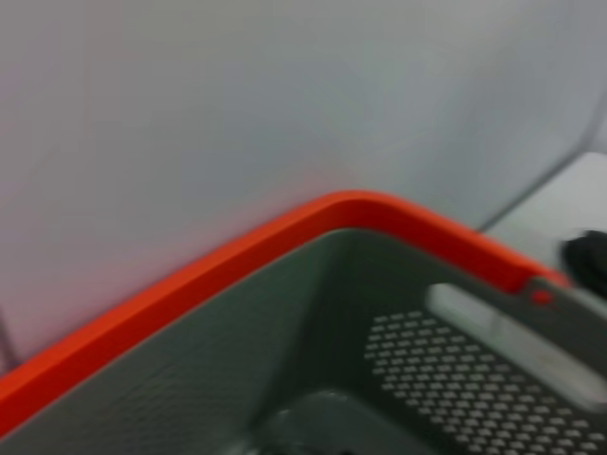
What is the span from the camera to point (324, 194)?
0.360 metres

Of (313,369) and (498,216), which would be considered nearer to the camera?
(313,369)

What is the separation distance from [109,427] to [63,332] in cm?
6.2

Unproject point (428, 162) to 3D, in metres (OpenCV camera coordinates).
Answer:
(0.102, -0.053, 0.450)

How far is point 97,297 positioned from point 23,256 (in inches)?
1.87

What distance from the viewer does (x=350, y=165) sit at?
366 mm

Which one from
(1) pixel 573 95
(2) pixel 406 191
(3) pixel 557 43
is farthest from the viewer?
(1) pixel 573 95

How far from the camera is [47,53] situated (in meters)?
0.191

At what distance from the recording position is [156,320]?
0.910 feet

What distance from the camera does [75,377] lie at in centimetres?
25.5

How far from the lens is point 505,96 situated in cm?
49.4

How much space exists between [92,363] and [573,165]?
671 millimetres

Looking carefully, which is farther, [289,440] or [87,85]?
[289,440]

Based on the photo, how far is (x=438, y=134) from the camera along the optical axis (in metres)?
0.437

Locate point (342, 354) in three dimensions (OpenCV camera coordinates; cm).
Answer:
(3.3, 9.1, 42.5)

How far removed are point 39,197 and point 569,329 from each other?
0.866 feet

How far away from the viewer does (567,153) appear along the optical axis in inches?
28.38

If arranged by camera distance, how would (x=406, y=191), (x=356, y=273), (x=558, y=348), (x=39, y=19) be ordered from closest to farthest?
1. (x=39, y=19)
2. (x=558, y=348)
3. (x=356, y=273)
4. (x=406, y=191)

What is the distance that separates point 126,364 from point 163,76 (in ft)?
0.447

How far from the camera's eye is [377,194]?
1.160ft

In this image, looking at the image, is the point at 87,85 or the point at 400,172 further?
the point at 400,172

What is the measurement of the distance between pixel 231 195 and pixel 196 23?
0.310 feet

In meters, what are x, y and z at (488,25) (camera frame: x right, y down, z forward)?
(0.133, -0.144, 0.406)
